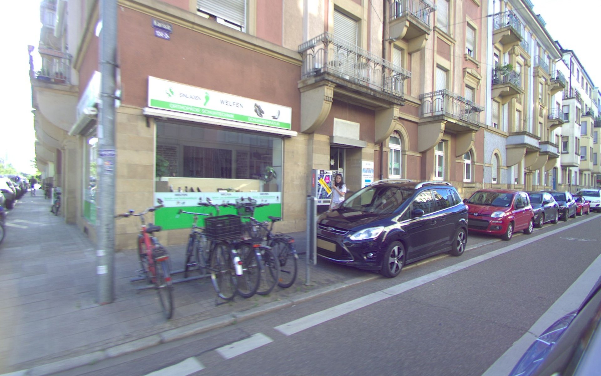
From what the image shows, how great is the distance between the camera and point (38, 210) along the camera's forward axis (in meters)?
13.7

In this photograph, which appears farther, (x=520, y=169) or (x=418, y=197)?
(x=520, y=169)

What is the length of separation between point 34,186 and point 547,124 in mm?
46837

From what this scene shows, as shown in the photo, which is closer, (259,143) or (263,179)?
(263,179)

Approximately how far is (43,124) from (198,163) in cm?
638

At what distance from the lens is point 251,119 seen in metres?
8.05

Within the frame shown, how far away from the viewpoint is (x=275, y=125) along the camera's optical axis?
8573 mm

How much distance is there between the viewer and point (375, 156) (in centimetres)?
1171

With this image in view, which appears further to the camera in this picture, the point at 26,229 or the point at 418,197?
the point at 26,229

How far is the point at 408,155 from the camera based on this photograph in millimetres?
13120

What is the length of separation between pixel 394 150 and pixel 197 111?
8.58 meters

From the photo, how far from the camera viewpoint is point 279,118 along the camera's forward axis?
8.58 m

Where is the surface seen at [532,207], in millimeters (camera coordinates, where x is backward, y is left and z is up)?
(-10914, -8294, -778)

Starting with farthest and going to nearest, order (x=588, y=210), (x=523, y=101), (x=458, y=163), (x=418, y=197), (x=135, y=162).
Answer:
(x=523, y=101)
(x=588, y=210)
(x=458, y=163)
(x=418, y=197)
(x=135, y=162)

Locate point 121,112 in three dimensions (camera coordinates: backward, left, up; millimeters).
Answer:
(-6181, 3474, 1366)

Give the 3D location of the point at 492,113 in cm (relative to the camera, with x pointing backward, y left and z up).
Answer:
(-1932, -1222, 424)

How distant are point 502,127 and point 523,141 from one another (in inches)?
78.7

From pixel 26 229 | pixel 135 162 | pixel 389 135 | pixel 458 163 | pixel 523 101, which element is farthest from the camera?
pixel 523 101

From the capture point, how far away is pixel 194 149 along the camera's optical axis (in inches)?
457

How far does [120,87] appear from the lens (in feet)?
12.5

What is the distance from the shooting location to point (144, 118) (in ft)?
21.3

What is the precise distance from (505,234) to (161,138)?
11527 millimetres

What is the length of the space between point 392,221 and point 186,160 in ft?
27.6
